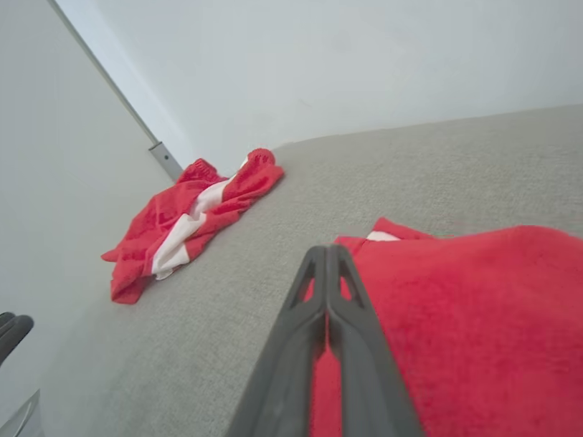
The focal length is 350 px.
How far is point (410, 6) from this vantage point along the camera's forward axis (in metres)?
0.494

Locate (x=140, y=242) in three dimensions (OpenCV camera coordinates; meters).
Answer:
(-0.178, 0.029, 0.446)

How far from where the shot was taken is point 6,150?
0.907 m

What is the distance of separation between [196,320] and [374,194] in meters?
0.188

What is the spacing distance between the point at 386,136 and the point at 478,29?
20.9 centimetres

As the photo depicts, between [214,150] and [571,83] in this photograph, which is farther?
[214,150]

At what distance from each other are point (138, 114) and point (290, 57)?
62.6 cm

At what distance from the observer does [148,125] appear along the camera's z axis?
115.2 centimetres

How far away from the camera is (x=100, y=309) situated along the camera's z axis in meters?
0.450

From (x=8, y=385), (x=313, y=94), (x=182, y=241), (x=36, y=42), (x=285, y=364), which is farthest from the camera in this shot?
(x=36, y=42)

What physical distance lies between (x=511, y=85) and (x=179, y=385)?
53.4 centimetres

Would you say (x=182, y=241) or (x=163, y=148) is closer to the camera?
(x=182, y=241)

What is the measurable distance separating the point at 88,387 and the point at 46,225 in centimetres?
75.8

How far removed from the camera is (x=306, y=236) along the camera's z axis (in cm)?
30.6

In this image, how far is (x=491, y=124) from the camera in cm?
31.4

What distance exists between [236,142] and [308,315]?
0.951 metres

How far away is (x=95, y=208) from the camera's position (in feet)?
3.372

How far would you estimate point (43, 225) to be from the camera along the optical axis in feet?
3.106

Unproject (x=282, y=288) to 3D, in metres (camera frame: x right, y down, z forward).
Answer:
(-0.007, 0.053, 0.269)

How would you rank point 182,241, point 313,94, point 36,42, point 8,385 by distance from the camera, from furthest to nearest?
point 36,42 > point 8,385 > point 313,94 > point 182,241

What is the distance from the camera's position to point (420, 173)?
0.966ft

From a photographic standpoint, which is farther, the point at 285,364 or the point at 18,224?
the point at 18,224

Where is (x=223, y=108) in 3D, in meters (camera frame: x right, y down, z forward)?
(-0.166, -0.276, 0.935)
